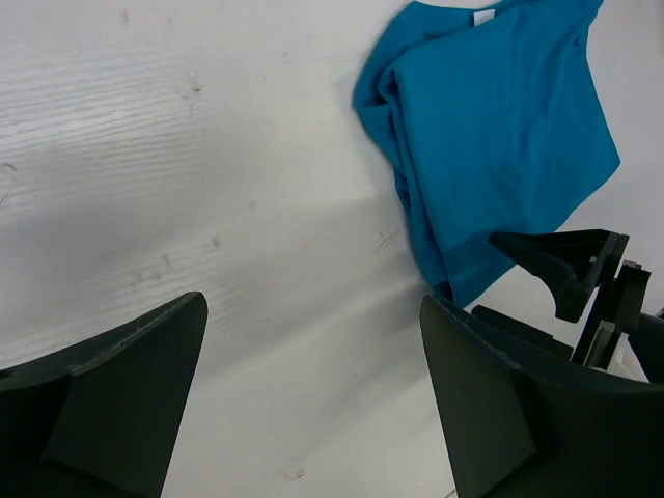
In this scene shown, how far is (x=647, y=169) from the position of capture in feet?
1.742

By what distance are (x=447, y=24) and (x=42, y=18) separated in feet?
0.833

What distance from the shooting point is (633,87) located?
1.546 feet

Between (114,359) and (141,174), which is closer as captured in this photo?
(114,359)

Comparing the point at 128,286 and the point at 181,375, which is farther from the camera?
the point at 128,286

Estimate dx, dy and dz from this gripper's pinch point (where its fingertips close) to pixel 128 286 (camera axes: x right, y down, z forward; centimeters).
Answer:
(-10.2, 0.0, 6.9)

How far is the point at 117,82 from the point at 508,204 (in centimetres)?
29.4

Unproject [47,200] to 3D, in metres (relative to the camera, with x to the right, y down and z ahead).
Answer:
(-0.134, -0.026, 0.192)

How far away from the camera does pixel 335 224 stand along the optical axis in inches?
11.13

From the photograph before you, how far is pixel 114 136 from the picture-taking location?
0.202 metres

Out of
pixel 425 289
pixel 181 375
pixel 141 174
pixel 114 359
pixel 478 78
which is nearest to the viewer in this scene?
pixel 114 359

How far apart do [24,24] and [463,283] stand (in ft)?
1.020

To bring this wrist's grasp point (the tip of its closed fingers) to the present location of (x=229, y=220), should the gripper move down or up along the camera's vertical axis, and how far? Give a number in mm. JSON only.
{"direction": "up", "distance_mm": 38}

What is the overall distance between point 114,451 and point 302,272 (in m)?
0.193

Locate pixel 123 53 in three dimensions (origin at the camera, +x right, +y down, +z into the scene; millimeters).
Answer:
(-100, -100, 198)

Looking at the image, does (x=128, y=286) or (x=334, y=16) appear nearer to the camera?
(x=128, y=286)

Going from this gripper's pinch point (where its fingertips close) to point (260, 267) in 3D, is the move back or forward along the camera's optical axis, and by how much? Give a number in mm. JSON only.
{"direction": "forward", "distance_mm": 109}

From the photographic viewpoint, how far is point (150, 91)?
20.7cm

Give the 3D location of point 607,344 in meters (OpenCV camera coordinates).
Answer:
(0.140, 0.045, 0.200)

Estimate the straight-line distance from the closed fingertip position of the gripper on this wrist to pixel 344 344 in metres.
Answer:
0.166

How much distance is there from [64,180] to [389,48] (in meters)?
0.214

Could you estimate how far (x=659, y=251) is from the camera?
0.597 meters

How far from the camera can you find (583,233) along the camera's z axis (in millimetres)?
268

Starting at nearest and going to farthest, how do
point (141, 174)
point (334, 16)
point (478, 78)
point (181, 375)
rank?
point (181, 375) → point (141, 174) → point (334, 16) → point (478, 78)

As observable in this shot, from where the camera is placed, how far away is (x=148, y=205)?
21.7 centimetres

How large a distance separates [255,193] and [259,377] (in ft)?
0.399

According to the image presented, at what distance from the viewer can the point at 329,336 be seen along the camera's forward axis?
0.973 feet
